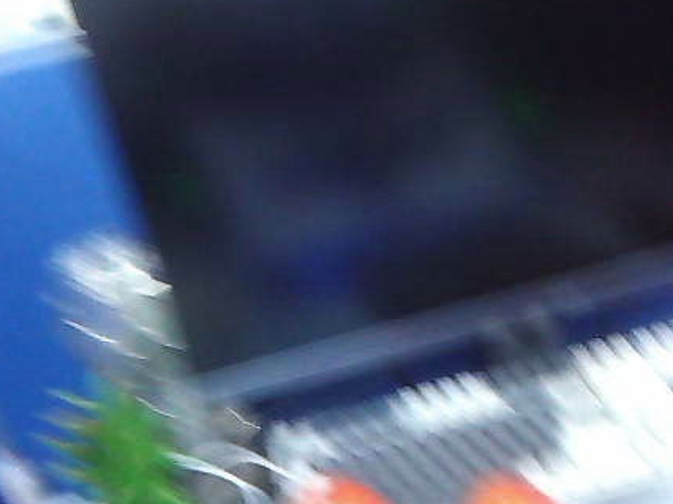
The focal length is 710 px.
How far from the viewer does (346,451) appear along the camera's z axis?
0.67 metres

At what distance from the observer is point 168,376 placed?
0.56 m

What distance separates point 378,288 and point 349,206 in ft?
0.24

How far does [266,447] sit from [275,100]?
0.31 meters

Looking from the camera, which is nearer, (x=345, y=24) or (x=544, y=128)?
(x=345, y=24)

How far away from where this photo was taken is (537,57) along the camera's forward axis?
506mm

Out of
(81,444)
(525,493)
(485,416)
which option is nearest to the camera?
(81,444)

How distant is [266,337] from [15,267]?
253mm

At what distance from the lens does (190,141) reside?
1.587 ft

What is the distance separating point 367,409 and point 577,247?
0.26m

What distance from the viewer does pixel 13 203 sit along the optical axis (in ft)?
2.01

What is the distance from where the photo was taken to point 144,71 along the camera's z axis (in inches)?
18.11

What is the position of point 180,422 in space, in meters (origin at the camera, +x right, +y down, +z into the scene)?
(-0.125, 0.137, 0.573)

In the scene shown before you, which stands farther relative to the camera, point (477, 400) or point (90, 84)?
point (477, 400)

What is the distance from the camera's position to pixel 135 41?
17.79 inches

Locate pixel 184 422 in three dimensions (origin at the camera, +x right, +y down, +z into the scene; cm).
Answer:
(-12.3, 13.7, 57.5)

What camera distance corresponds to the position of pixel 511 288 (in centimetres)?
57.4

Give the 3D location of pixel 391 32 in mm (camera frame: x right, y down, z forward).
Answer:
(36, -148, 480)

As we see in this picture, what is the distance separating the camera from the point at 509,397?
2.251 ft

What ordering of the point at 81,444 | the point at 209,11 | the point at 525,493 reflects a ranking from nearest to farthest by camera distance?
the point at 209,11 < the point at 81,444 < the point at 525,493

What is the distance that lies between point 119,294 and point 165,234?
9.3cm

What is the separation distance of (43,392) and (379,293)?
13.97 inches

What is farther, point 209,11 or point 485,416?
point 485,416
